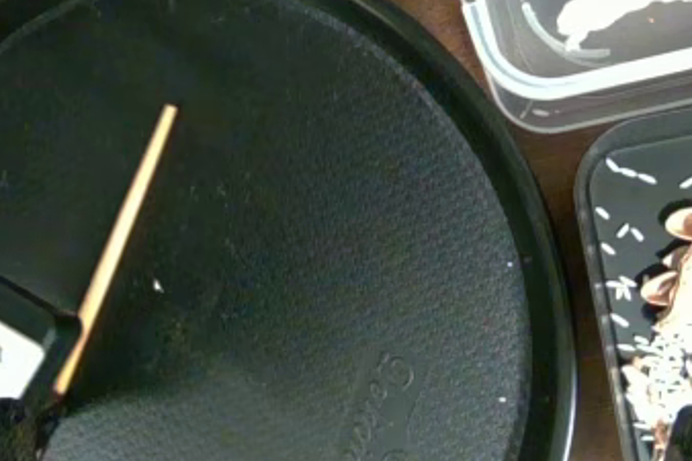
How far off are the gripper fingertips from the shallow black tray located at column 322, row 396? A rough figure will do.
It's 206 mm.
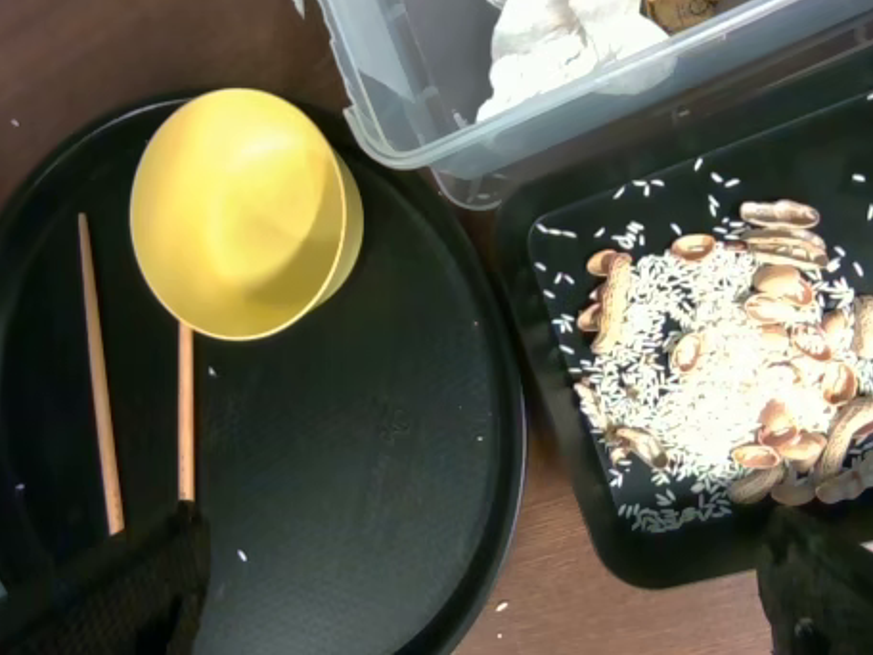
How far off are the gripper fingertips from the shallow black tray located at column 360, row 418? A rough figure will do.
It's 251 mm.
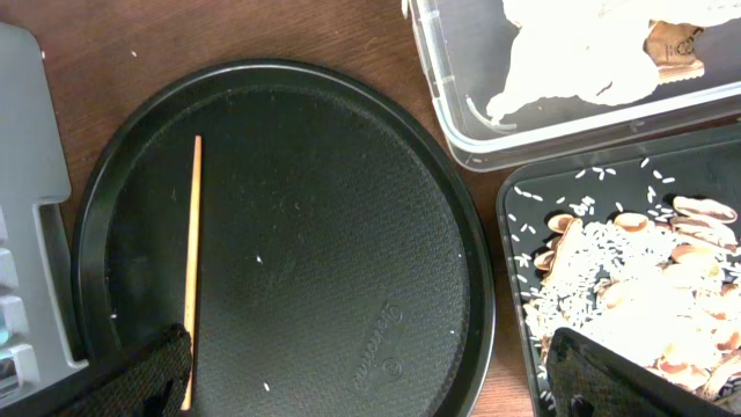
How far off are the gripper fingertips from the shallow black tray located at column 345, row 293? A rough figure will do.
It's 201 mm.
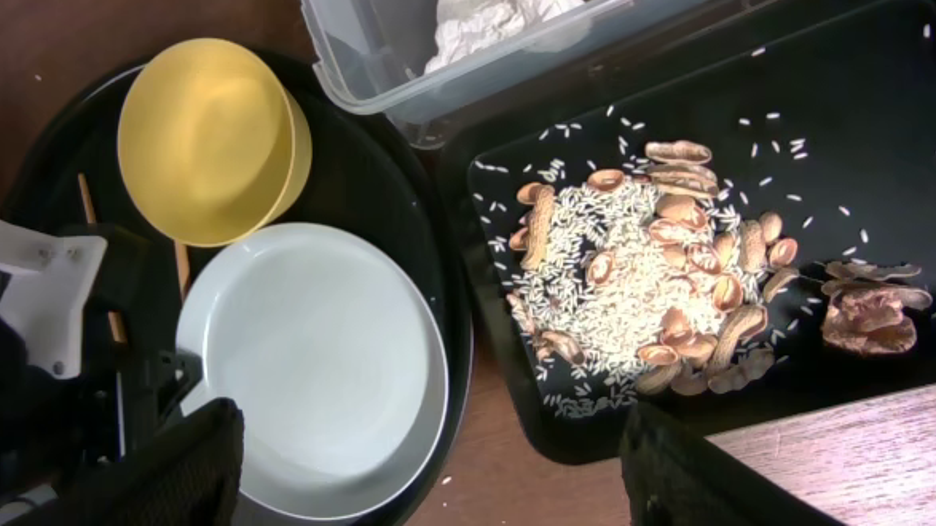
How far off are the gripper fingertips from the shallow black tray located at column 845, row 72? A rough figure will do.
It's 295 mm.
